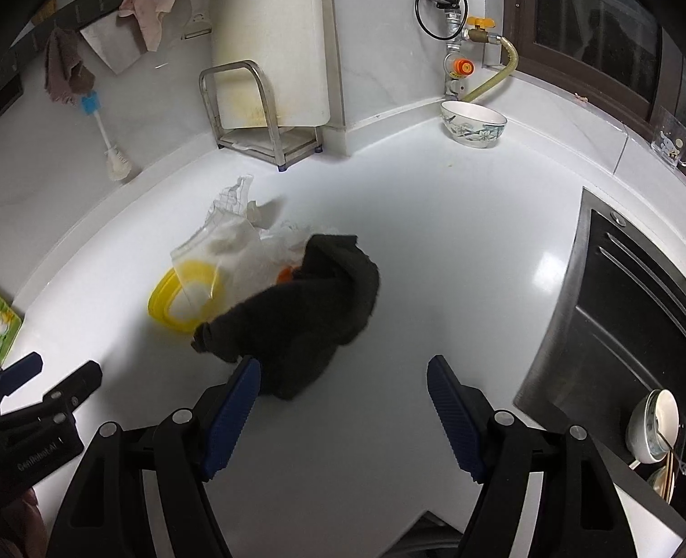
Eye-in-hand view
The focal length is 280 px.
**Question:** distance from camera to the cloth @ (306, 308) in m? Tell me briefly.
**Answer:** 0.153 m from the camera.

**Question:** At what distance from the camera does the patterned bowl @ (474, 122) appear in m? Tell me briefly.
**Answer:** About 0.343 m from the camera.

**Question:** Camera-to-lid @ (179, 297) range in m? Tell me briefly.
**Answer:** Maybe 0.239 m.

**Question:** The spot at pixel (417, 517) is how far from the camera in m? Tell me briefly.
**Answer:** Somewhere near 0.119 m.

